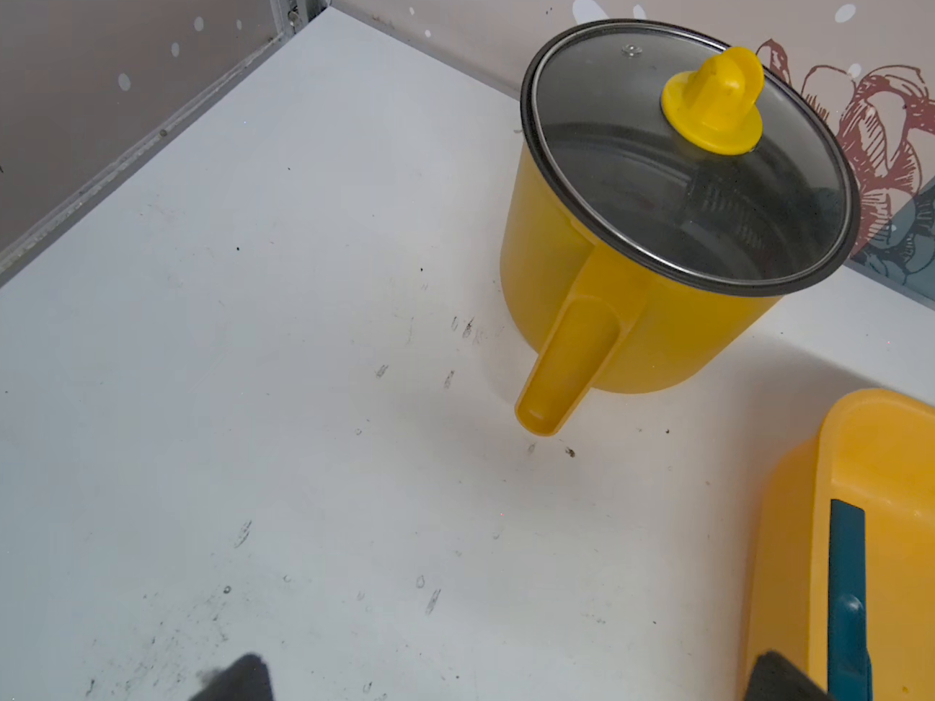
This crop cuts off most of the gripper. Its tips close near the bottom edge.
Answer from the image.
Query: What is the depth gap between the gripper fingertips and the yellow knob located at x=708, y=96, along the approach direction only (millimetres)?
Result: 178 mm.
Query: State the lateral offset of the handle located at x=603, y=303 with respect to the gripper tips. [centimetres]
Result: 3.9 cm right.
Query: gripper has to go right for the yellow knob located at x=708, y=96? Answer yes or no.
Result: Yes.
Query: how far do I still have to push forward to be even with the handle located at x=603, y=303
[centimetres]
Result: 12.7 cm.
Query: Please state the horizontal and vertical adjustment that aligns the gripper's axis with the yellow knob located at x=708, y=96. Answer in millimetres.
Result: 86 mm right, 103 mm up.
